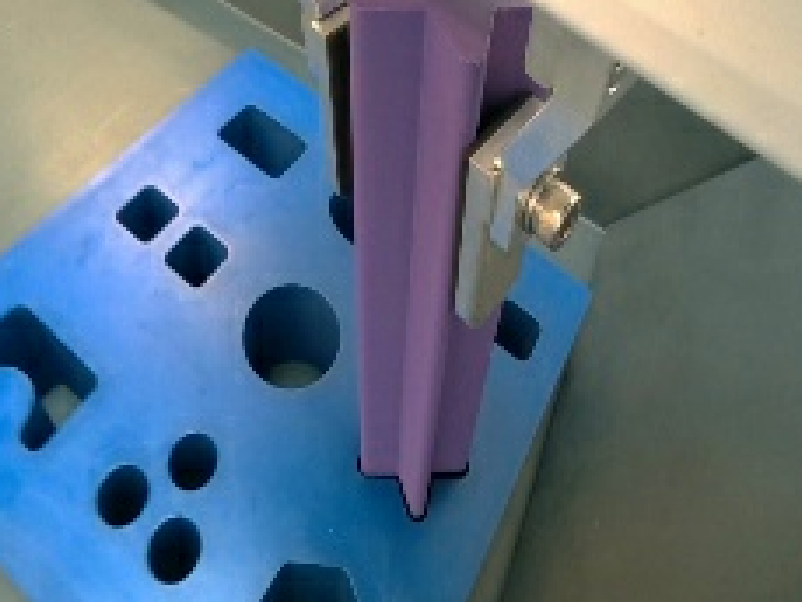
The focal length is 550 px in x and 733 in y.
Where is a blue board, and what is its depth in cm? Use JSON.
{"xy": [134, 449], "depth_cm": 21.1}
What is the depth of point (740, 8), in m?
0.06
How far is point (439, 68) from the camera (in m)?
0.12
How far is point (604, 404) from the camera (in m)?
0.28
